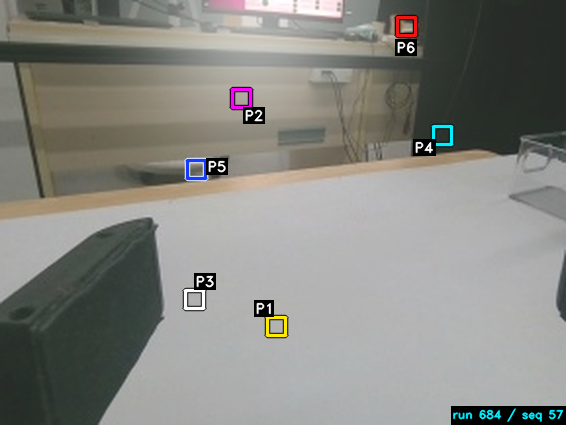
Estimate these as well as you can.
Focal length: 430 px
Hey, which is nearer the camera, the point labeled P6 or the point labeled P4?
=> Pretty sure it's the point labeled P4.
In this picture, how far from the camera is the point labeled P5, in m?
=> I'd say 2.14 meters.
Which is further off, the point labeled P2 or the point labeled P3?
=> That would be the point labeled P2.
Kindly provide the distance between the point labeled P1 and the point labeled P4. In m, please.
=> Roughly 1.48 meters in a straight line.
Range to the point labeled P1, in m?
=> It's 0.27 meters away.
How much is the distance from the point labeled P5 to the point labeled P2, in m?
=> The distance is about 0.70 meters.
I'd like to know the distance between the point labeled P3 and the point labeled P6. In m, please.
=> That's roughly 1.87 meters.
